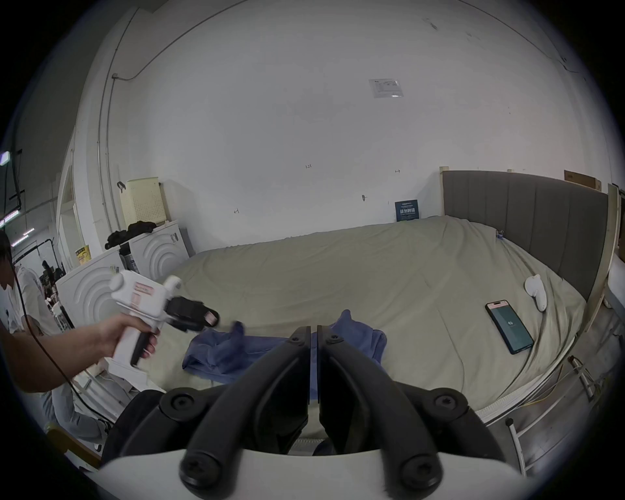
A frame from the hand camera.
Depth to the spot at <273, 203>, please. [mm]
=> It's about 1328 millimeters away.
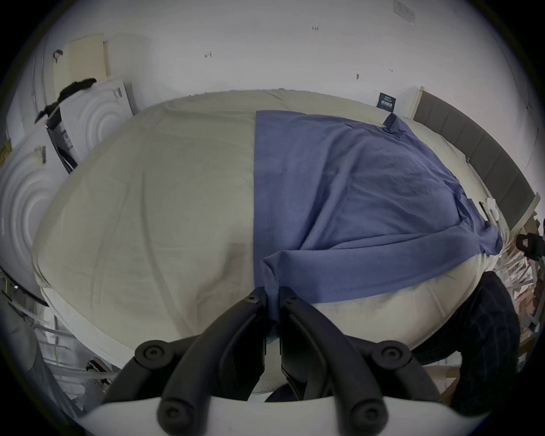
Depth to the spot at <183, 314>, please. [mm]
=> It's about 113 millimeters away.
